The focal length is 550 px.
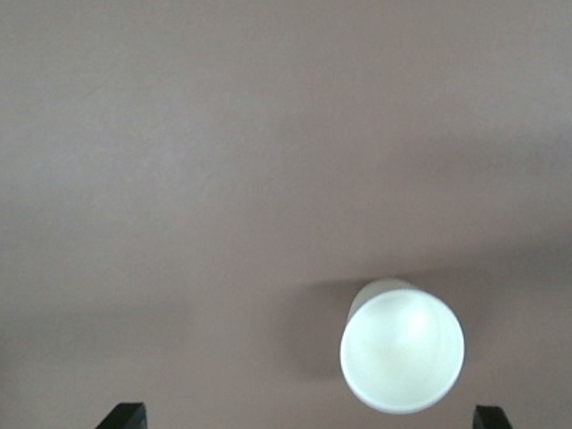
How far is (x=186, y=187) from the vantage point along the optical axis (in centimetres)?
41.7

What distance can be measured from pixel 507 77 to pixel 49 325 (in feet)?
1.276

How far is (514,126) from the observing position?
39.4 centimetres

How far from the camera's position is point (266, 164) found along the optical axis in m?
0.411

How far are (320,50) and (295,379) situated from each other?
0.248 metres

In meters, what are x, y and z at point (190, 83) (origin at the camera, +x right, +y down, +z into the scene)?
(-0.068, -0.094, 0.409)

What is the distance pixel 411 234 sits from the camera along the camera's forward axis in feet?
1.337

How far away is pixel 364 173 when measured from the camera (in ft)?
1.331

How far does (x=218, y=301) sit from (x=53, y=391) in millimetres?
147

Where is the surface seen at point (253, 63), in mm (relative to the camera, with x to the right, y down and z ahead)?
(-23, -108, 404)

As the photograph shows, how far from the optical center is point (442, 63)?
0.393 metres

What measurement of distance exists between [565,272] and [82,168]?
370 millimetres

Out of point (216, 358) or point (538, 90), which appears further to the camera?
point (216, 358)

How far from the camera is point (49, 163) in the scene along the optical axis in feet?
1.386

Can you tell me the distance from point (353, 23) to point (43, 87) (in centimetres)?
22.7

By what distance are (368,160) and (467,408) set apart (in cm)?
20.9

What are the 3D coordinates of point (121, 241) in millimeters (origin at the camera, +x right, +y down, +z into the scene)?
(-121, 20, 424)

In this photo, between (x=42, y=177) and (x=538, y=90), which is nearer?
(x=538, y=90)

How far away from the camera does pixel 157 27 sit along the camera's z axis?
0.406m

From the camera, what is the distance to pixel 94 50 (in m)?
0.411
